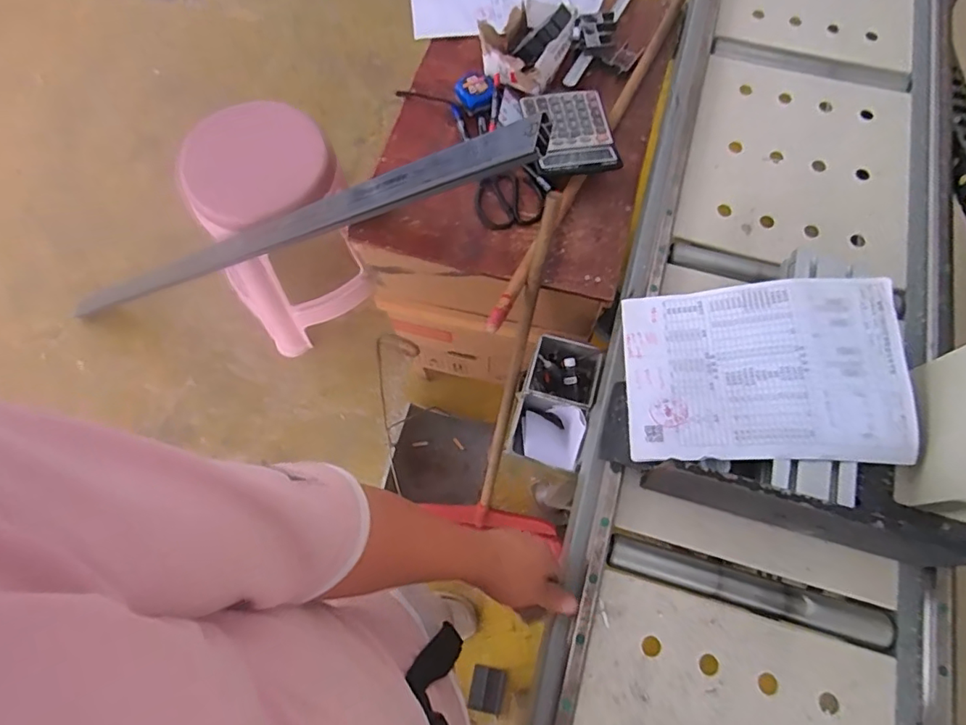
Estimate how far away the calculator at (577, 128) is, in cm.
88.0
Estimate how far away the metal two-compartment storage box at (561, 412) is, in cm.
86.3
